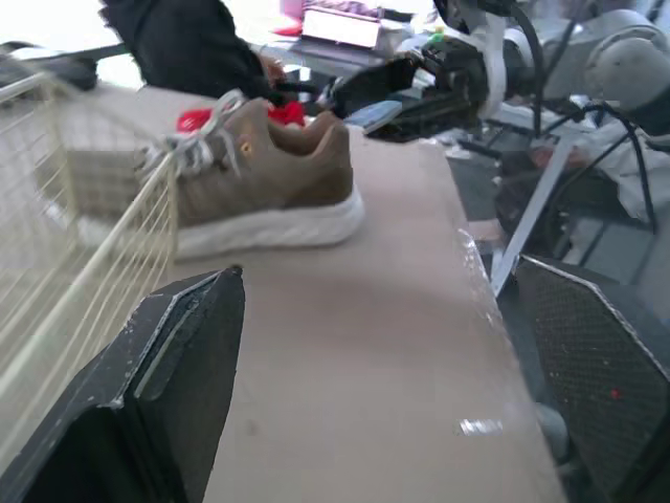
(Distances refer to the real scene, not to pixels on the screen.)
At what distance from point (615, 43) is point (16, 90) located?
38.7 cm

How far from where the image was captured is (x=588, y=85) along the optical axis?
328 mm

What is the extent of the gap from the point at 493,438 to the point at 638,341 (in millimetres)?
205

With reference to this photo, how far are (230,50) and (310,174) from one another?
2.041ft

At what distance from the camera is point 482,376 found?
0.912 ft

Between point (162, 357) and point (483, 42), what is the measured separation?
32.7 centimetres

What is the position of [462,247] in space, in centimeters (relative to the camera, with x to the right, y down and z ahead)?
(12.6, -0.1, 41.9)

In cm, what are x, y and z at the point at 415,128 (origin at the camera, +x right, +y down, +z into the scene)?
(5.9, -9.0, 31.4)

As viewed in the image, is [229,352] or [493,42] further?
[493,42]

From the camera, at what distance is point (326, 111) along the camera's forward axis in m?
0.345

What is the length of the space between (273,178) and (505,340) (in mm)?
220

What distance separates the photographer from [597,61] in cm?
31.6

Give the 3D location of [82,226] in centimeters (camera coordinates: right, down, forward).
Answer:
(-19.1, -1.6, 31.0)

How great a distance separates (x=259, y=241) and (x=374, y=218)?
5.33 inches

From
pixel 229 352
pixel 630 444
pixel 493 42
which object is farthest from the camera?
pixel 493 42

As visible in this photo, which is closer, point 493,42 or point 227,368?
point 227,368

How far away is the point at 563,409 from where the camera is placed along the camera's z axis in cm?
8.3

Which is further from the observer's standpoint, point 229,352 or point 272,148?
point 272,148

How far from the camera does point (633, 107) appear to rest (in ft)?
1.063

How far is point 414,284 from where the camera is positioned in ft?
1.165

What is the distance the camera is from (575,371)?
0.078m

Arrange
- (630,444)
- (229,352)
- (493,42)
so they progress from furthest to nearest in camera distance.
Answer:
(493,42)
(229,352)
(630,444)

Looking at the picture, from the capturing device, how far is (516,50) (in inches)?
12.54
